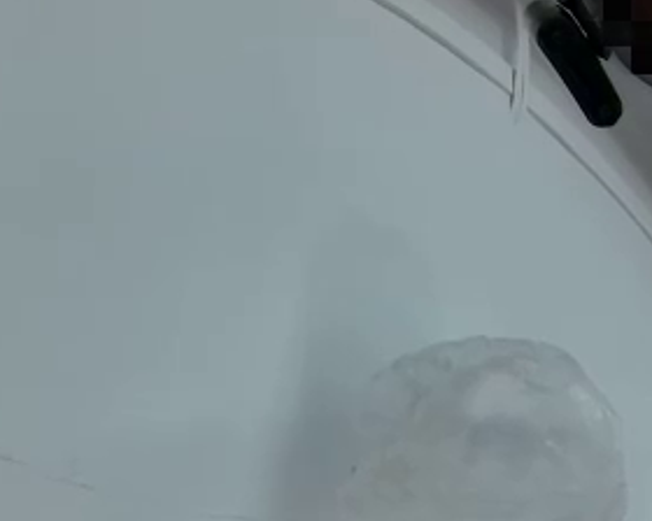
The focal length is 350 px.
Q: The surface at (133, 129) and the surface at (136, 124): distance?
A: 0.3 inches
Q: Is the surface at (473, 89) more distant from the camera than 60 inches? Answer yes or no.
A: no
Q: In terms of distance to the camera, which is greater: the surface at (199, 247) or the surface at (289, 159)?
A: the surface at (289, 159)
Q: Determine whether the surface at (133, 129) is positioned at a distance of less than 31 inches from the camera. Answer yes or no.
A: yes
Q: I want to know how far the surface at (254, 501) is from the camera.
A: 12.3 inches
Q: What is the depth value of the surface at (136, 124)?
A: 17.4 inches
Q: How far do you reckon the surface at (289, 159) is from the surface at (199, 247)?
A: 6.9 inches
